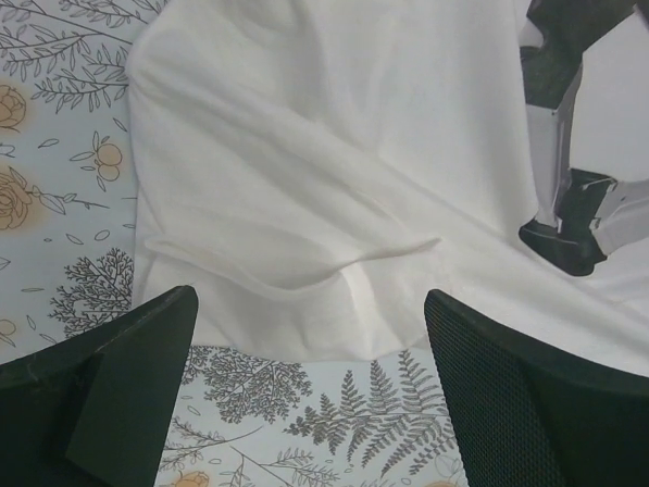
Question: Which of these two is further from the camera: the spot at pixel (x=525, y=149), the spot at pixel (x=114, y=219)?
Answer: The spot at pixel (x=525, y=149)

Question: Which is closest to the camera between the spot at pixel (x=462, y=277) and the spot at pixel (x=212, y=250)?
Answer: The spot at pixel (x=212, y=250)

Question: Let me know the depth of the spot at pixel (x=549, y=444). Measure in m.
Answer: 0.071 meters

Question: Could you tell me how far apart the spot at pixel (x=549, y=444) and the spot at pixel (x=462, y=277) really are (m)?
Answer: 0.186 meters

Question: Please tell me the depth of the spot at pixel (x=292, y=421) as seen from the camera. Measure in m.
Answer: 0.253 meters

Question: Distance of the spot at pixel (x=431, y=137) from camera < 0.3 meters? Reply YES or NO.
Answer: YES

